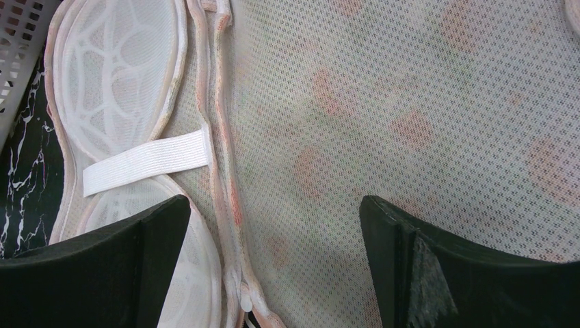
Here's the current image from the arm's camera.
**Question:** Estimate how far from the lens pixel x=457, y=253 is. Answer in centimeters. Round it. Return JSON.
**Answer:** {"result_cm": 7}

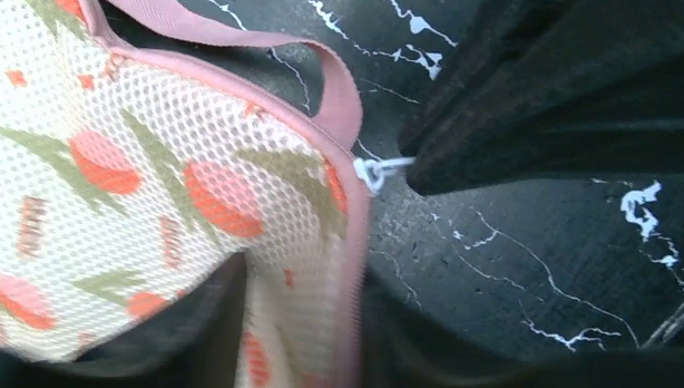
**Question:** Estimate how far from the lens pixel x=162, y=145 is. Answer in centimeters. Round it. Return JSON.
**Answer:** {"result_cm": 14}

